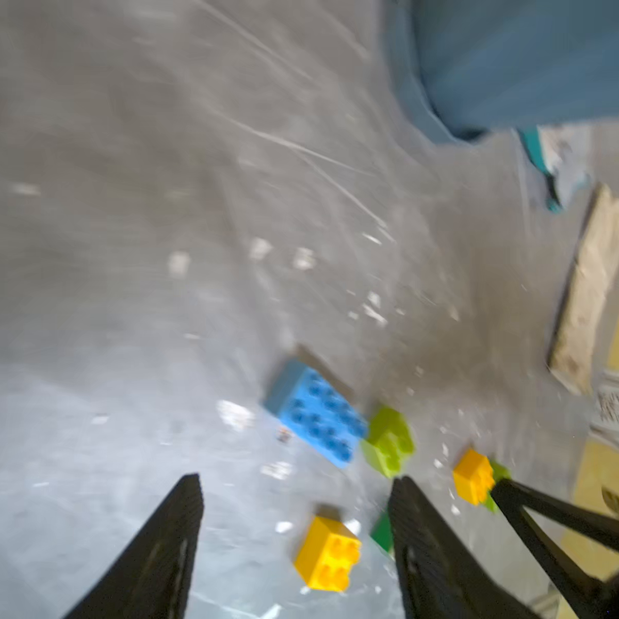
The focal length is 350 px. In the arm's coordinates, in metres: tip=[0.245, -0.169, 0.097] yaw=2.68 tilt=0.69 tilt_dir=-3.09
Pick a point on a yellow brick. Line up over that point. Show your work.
Yellow brick: at (327, 557)
Spot straight below the gripper: (182, 390)
Gap right in the picture ≈ 0.079 m
Gap up in the picture ≈ -0.116 m
Picture right, in the arm's axes = (cos(yaw), sin(yaw)) = (cos(2.68), sin(2.68)) = (-0.895, 0.445)
Picture up, in the arm's axes = (-sin(yaw), cos(yaw)) = (-0.445, -0.895)
Move = gap right * picture right + gap up * picture up = 0.079 * (-0.895, 0.445) + (-0.116) * (-0.445, -0.895) = (-0.019, 0.139) m
Target = tip + move = (0.245, -0.169) + (-0.019, 0.139) = (0.226, -0.030) m
Distance to move = sqrt((-0.019)^2 + 0.139^2) = 0.140 m
Already lined up (within 0.02 m)? 0.140 >= 0.02, so no
